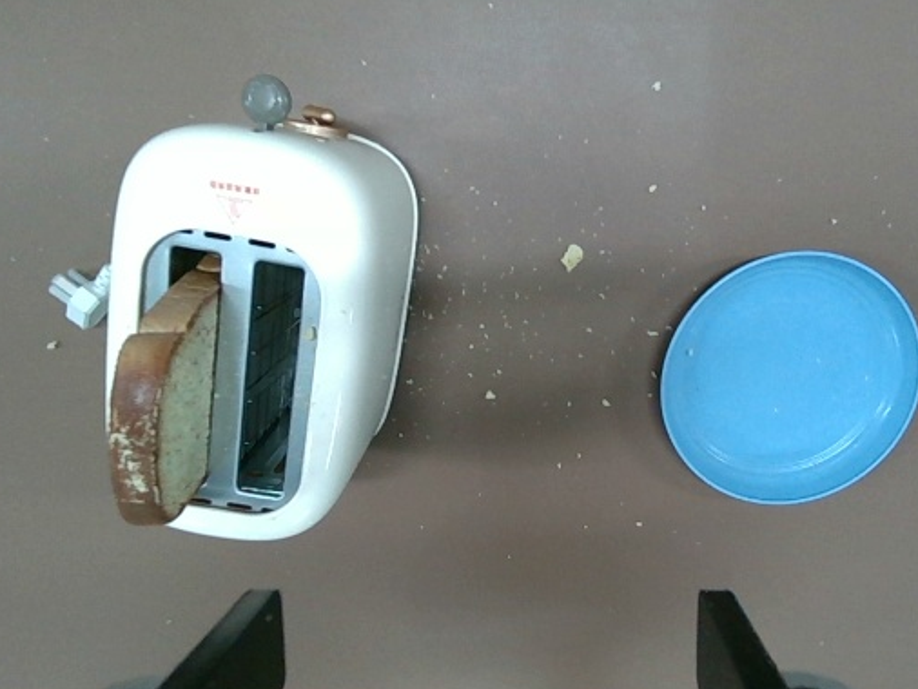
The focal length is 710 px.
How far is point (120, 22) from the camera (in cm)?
46.3
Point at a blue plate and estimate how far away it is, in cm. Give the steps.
Pixel: (791, 381)
Endpoints: (696, 473), (887, 282)
Span in pixels = √((887 − 696)² + (473 − 282)²) = 270 px
True span ≈ 19.9 cm
Distance = focal length × true span ÷ span in pixels = 710 × 19.9 ÷ 270 = 52.3 cm
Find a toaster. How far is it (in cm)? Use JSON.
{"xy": [296, 205], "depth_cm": 33.9}
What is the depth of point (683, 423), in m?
0.54
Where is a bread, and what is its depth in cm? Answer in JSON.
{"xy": [162, 385], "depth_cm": 29.4}
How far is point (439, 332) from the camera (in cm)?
52.6
